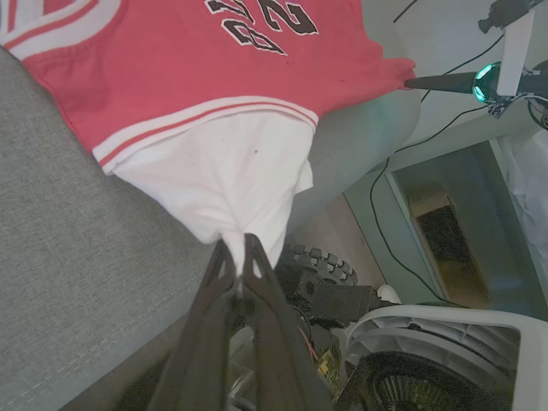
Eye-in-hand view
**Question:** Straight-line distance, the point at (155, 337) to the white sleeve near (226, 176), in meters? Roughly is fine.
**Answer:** 0.12 meters

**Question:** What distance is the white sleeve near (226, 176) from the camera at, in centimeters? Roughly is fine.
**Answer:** 13 centimeters

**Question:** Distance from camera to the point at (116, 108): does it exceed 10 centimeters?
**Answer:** Yes

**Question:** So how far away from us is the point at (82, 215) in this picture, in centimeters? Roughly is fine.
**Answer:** 15 centimeters

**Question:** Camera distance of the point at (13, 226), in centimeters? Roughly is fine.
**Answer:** 12 centimeters

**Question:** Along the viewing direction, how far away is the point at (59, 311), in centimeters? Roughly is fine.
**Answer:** 13 centimeters

